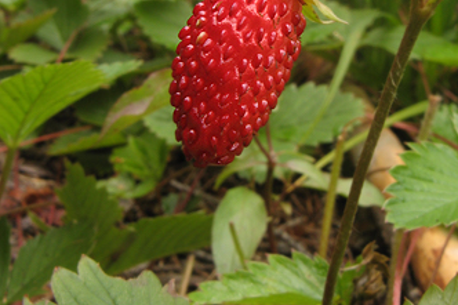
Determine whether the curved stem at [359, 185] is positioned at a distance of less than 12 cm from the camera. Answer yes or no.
yes
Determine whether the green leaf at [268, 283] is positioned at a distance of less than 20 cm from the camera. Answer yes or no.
yes
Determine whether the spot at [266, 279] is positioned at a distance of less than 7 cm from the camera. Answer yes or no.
no
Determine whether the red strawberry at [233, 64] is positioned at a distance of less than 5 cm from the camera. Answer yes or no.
no
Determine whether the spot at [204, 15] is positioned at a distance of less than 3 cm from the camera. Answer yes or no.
no
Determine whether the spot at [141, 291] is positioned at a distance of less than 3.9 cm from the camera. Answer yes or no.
no
